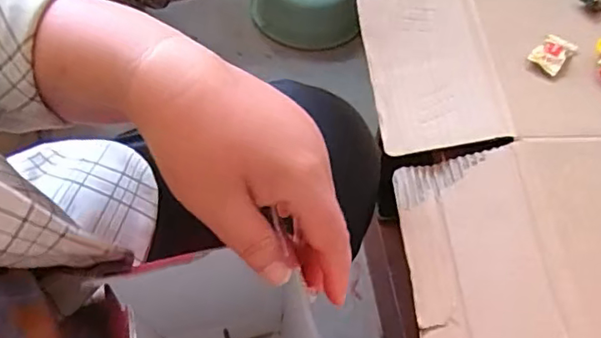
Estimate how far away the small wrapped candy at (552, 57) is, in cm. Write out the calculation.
Edges: (563, 39), (539, 72)
True size ≈ 4.1 cm
Apparent size = √((563 − 539)² + (72 − 39)²) = 41 px
Focal length ≈ 550 px
Distance from the camera = focal length × true size / apparent size = 550 × 4.1 / 41 = 55.0 cm
